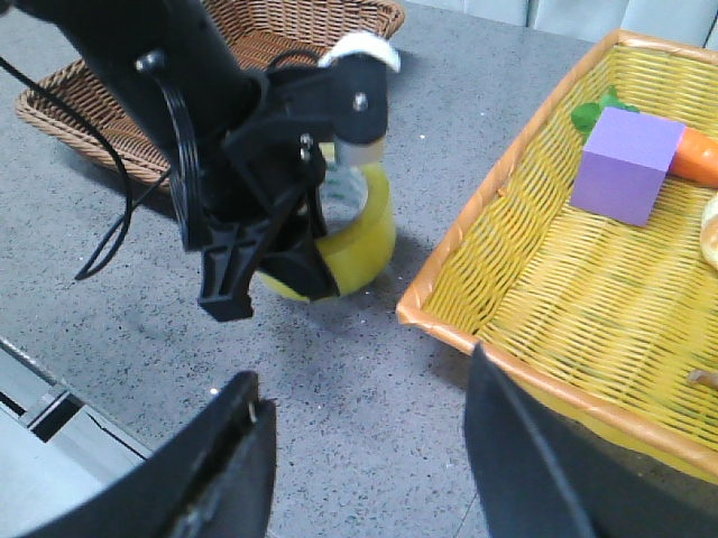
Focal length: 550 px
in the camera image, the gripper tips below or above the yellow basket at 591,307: below
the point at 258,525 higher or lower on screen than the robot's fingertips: lower
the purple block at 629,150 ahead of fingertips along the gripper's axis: 31.2 centimeters
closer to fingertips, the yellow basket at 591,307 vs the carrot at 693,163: the yellow basket
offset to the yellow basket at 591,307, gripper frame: 16.0 centimeters right, then 9.9 centimeters down, then 25.4 centimeters forward
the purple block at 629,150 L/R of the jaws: right
